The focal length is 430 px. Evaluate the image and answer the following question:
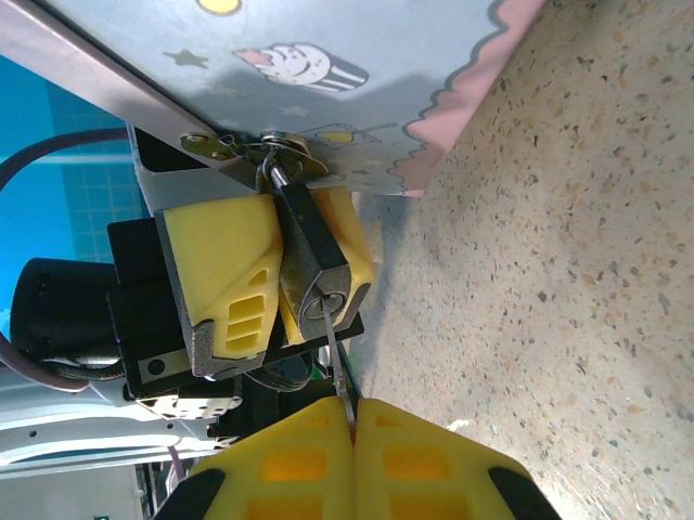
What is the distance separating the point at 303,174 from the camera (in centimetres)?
12.3

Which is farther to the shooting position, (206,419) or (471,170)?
(206,419)

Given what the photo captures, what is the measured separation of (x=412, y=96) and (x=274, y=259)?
0.163ft

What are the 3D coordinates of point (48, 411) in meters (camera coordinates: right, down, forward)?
(-0.208, 0.102, 0.291)

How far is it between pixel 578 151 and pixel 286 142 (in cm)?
7.7

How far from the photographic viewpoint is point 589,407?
113mm

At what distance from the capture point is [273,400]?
0.45m

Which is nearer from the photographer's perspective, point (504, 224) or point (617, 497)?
point (617, 497)

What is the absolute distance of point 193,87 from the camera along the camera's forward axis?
8.0 cm

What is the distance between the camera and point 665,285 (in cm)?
8.9

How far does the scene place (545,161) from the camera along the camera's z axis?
0.13m

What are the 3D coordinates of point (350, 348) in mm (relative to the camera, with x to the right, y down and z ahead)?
(2, 94, 478)

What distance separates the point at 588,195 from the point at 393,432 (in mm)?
81

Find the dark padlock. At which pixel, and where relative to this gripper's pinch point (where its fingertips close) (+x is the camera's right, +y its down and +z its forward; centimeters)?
(315, 256), offset (-0.9, -3.6, 0.1)

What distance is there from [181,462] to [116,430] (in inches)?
3.56

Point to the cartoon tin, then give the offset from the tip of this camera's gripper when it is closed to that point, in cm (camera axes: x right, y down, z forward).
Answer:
[326,54], offset (-0.5, -6.9, -2.4)

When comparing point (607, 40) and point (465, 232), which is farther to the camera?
point (465, 232)

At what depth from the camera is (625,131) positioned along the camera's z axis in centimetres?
9.7

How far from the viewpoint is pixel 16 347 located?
20.5 cm

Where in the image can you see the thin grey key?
[339, 368]
